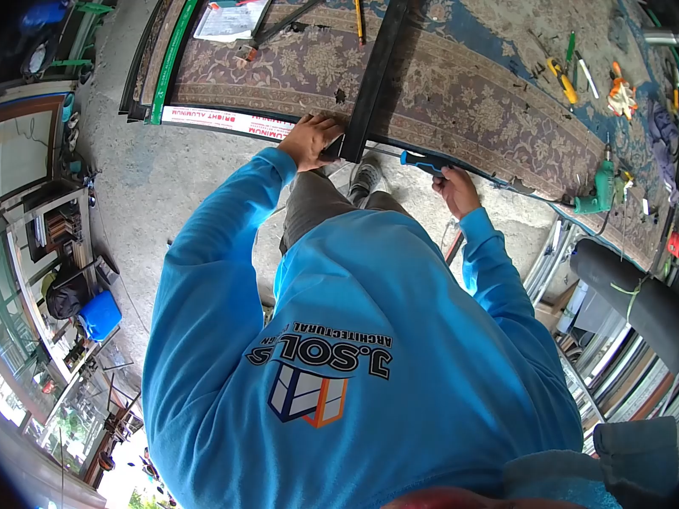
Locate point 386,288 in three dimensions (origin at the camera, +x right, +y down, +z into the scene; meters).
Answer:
(0.048, 0.035, 0.270)

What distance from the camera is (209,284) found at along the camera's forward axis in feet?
0.82

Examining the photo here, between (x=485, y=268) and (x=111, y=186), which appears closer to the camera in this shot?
(x=485, y=268)

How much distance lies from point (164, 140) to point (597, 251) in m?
2.68

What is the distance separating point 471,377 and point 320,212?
442 millimetres

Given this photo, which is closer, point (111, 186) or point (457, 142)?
point (457, 142)

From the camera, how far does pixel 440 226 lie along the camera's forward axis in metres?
1.31

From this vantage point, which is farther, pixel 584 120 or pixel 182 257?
pixel 584 120

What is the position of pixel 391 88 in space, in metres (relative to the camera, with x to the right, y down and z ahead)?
(0.097, -0.320, 0.423)

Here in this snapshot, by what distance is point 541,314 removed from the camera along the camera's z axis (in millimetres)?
1543

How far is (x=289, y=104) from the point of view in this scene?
44.6 cm

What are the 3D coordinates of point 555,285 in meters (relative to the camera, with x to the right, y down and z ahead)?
(1.620, 0.242, 1.467)

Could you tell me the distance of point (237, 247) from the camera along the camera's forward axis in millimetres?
340

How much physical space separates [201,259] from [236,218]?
85 millimetres

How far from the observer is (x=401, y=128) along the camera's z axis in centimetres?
45.1

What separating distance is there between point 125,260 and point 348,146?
6.272 feet

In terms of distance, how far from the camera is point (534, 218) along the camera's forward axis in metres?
1.22

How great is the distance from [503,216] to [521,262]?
0.40m

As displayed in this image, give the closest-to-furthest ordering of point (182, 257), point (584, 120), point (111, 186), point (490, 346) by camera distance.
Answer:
1. point (490, 346)
2. point (182, 257)
3. point (584, 120)
4. point (111, 186)

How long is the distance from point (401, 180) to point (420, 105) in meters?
0.81

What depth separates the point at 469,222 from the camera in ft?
1.47

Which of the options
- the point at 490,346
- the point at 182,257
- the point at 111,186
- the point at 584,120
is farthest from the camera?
the point at 111,186

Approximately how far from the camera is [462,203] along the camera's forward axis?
44.3 centimetres
